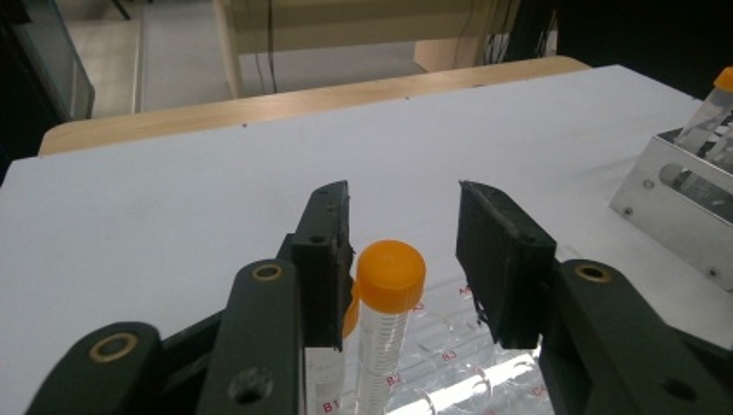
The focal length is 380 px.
When you look at this photo, can you tell me which of the two, the spot at pixel (675, 248) or the orange-capped tube at pixel (389, 286), is positioned farther away from the camera that took it?
The spot at pixel (675, 248)
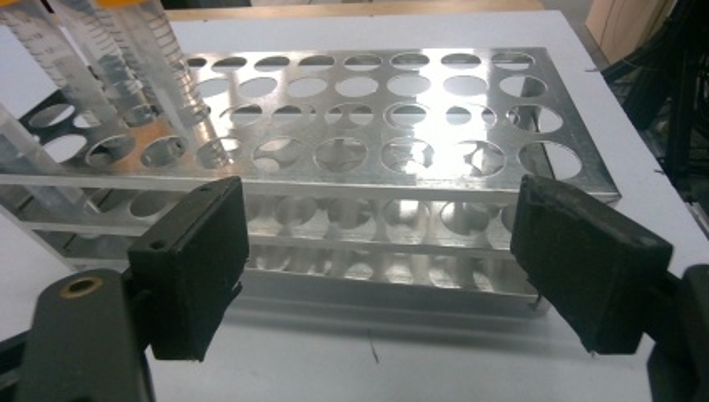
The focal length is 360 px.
When you look at this photo, can you tell me which of the two, the spot at pixel (666, 67) or the rack at pixel (351, 168), is positioned farther away from the camera that took it?
The spot at pixel (666, 67)
